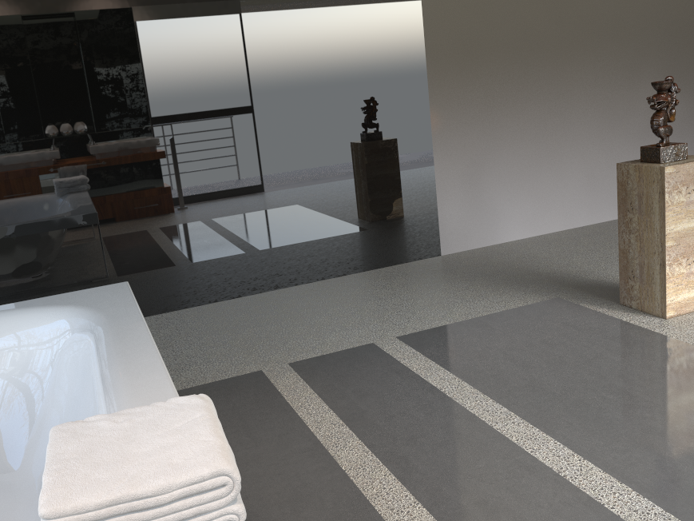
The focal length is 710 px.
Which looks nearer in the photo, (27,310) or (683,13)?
(27,310)

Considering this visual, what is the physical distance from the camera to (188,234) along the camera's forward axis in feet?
13.6

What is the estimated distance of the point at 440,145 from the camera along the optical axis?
15.3 feet

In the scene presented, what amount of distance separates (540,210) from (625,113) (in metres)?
0.99

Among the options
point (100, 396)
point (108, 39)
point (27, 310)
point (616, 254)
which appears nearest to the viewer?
point (100, 396)

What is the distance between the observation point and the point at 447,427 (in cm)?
248

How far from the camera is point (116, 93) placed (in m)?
3.85

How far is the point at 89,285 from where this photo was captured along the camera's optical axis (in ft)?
13.1

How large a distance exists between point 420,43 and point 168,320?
7.59ft

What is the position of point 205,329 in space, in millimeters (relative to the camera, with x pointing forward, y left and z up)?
(3798, 760, -371)

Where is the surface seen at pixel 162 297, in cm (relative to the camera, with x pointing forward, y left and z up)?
(415, 109, -22)

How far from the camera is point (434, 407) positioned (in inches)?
104

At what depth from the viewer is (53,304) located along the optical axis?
266 cm

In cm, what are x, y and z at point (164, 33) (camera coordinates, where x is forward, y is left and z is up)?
(388, 101, 126)

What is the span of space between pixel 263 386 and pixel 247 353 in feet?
1.39

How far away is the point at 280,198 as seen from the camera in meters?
4.32

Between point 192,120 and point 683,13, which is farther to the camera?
point 683,13

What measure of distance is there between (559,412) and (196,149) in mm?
2533

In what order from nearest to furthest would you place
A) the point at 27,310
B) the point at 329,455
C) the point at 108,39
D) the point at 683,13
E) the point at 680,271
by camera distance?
the point at 329,455, the point at 27,310, the point at 680,271, the point at 108,39, the point at 683,13

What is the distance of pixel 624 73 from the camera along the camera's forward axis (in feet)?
16.8

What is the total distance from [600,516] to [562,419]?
55 centimetres

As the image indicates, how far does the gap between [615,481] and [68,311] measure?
1919 millimetres

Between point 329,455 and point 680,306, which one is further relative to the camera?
point 680,306
